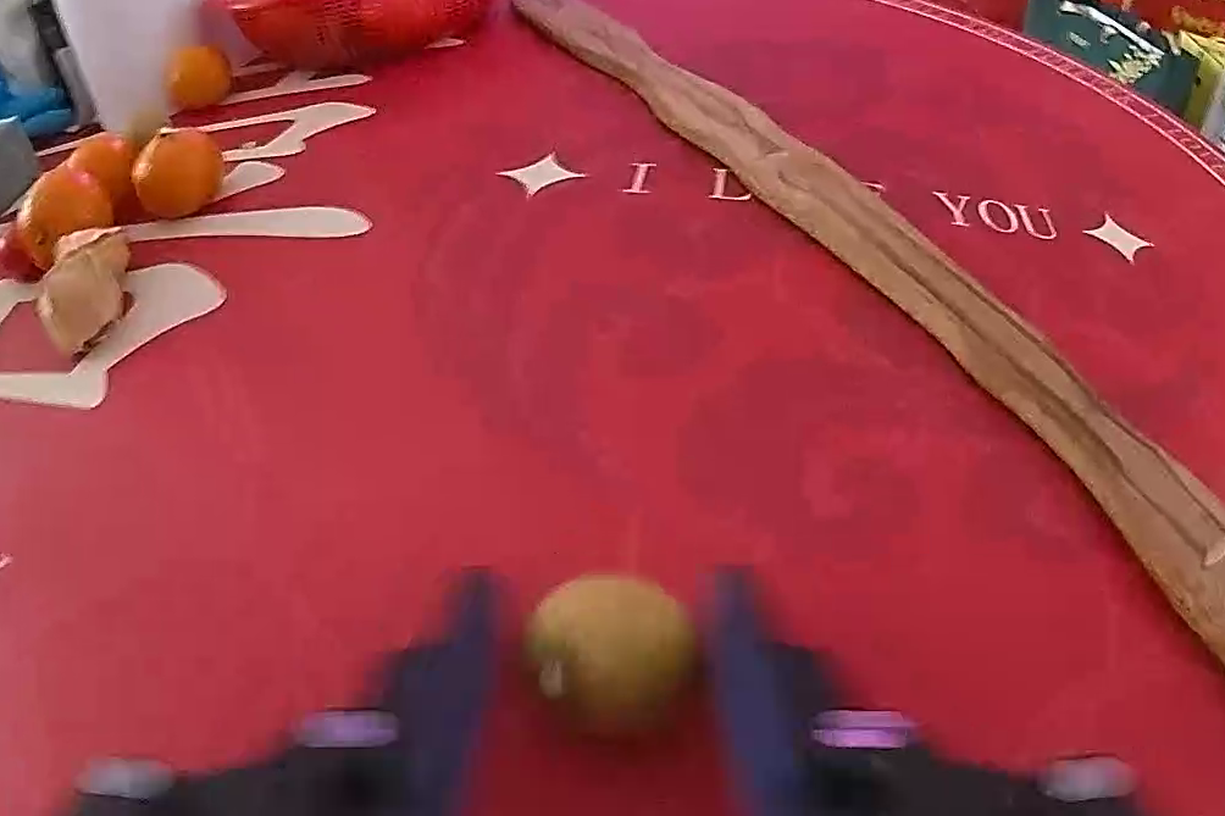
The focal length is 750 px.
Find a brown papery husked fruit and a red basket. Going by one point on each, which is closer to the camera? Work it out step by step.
Brown papery husked fruit: at (608, 645), depth ≈ 10.7 cm
Red basket: at (384, 12), depth ≈ 29.7 cm
Compare the depths: 10.7 < 29.7
Answer: brown papery husked fruit
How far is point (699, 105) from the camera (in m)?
0.250
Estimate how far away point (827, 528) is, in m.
0.141
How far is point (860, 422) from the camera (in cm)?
15.9
